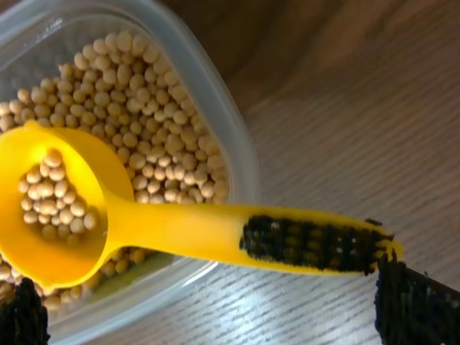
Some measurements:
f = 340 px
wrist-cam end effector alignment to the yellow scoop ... 4.1 cm right, then 0.7 cm up.
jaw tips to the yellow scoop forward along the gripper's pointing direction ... 1.9 cm.
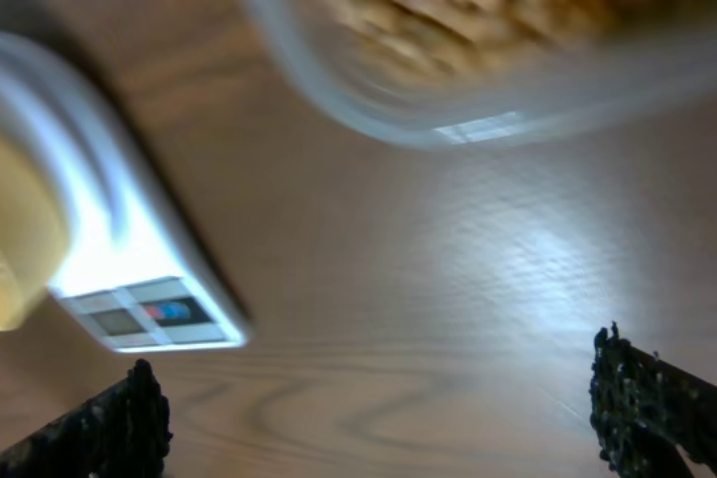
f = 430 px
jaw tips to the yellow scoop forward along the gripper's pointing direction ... 11.5 cm.
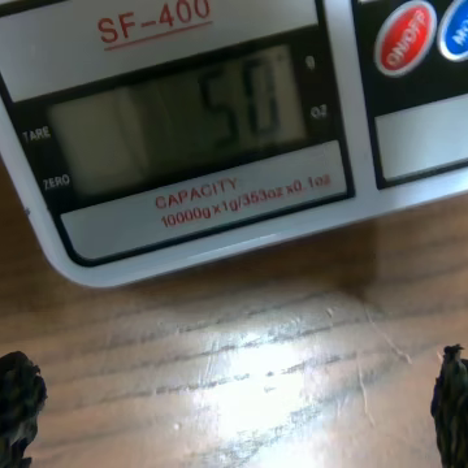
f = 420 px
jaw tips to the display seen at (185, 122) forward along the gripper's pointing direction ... 2.2 cm.
